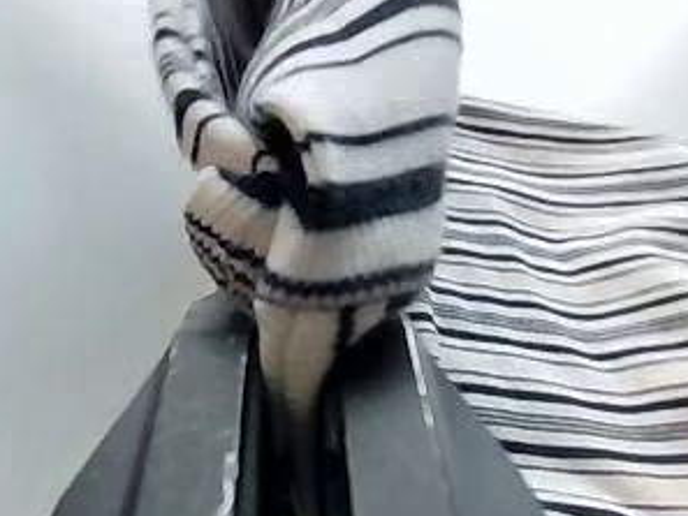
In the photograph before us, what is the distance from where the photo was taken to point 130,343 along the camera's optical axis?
182 millimetres

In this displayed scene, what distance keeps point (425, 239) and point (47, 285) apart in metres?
0.143

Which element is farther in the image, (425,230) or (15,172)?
(15,172)

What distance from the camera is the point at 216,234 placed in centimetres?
7.9

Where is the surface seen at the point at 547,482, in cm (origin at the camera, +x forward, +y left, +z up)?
(18.4, -5.2, -5.8)

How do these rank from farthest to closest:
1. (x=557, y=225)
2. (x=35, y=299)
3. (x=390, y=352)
(x=557, y=225) > (x=35, y=299) > (x=390, y=352)

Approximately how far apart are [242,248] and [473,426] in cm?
3.0

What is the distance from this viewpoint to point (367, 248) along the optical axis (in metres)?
0.066

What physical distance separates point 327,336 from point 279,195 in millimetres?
15

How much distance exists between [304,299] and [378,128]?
0.71 inches

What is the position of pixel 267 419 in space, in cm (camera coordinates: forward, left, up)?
(6.8, 0.8, -1.6)

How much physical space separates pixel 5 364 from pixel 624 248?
0.214 metres

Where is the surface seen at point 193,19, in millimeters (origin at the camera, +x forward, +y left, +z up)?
(105, 23, 36)

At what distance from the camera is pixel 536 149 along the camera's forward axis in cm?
31.1

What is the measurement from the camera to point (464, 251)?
24.6cm

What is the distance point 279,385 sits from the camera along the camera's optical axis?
6.9 cm

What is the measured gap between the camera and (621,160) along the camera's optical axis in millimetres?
328

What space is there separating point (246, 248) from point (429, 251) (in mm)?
20

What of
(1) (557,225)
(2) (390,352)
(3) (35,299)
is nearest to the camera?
(2) (390,352)

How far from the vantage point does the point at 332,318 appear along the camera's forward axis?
0.067 meters

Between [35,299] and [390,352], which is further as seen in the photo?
[35,299]

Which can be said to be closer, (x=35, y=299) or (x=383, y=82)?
(x=383, y=82)

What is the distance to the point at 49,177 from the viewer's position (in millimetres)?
208
